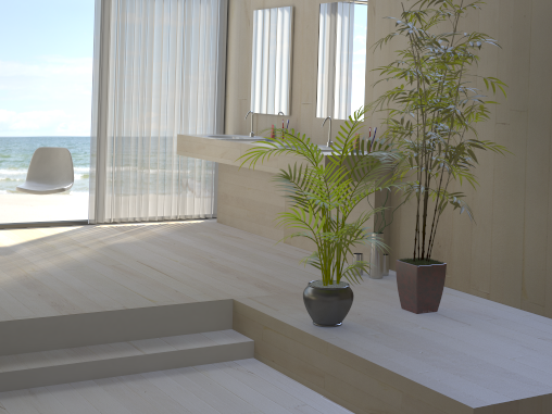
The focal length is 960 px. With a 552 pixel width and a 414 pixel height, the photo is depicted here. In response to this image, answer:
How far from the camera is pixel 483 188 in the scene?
18.5ft

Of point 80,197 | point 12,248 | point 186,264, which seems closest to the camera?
point 186,264

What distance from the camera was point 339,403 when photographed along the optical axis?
4582 mm

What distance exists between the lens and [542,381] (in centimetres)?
408

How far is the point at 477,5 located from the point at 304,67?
2053 millimetres

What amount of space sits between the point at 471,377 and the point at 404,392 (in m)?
0.29

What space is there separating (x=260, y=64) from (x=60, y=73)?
1065 centimetres

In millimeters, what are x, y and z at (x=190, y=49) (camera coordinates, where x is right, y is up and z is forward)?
(-739, 1362, 8286)

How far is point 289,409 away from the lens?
4.52 metres

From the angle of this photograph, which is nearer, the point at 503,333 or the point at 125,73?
the point at 503,333

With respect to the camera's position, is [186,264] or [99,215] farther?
[99,215]

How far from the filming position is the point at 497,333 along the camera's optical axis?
4882 mm

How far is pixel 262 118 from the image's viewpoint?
8.04m

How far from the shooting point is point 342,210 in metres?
4.84

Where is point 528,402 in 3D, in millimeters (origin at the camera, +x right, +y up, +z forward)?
(1005, -774, 3876)

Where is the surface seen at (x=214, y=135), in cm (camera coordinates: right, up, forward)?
(-51, 60, 802)

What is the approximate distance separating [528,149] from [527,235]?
18.8 inches

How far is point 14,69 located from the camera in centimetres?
1761

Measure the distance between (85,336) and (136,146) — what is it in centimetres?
326

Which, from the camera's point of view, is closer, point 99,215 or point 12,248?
point 12,248

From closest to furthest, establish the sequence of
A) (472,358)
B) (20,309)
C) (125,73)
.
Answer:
(472,358)
(20,309)
(125,73)

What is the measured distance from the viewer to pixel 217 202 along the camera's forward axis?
28.0ft

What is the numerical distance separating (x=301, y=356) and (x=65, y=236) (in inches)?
129
